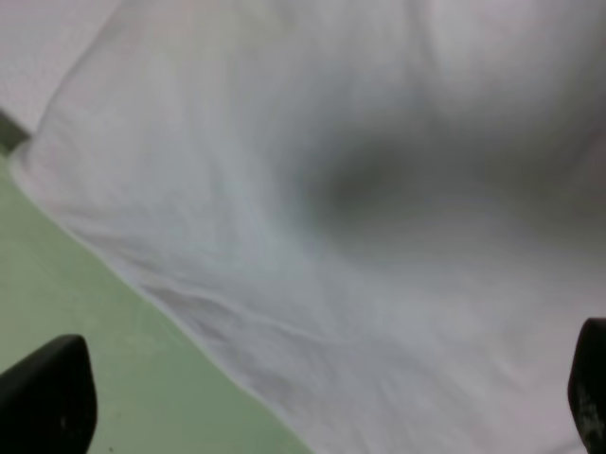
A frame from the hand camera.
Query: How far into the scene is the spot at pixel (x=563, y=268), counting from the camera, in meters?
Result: Approximately 0.235 meters
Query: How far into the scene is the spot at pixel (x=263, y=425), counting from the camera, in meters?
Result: Approximately 0.259 meters
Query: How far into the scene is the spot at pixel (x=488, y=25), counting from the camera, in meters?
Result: Approximately 0.218 meters
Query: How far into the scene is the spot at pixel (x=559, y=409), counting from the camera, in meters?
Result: Approximately 0.248 meters
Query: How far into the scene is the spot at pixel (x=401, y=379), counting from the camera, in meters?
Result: Approximately 0.252 meters
